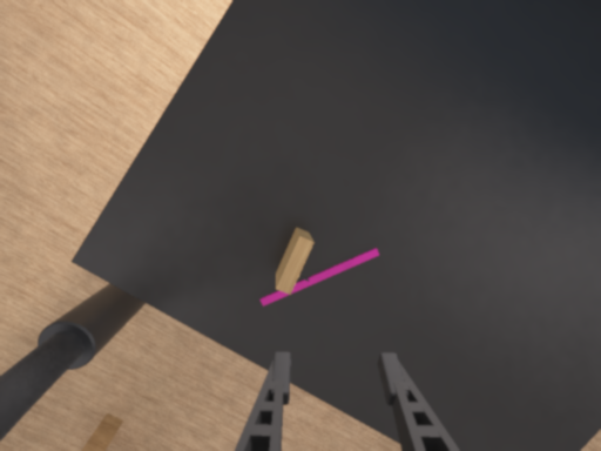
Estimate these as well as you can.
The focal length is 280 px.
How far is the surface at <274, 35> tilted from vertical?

Approx. 90°

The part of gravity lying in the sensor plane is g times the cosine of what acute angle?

Approx. 78°

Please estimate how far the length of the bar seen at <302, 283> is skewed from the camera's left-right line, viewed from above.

Approx. 23°

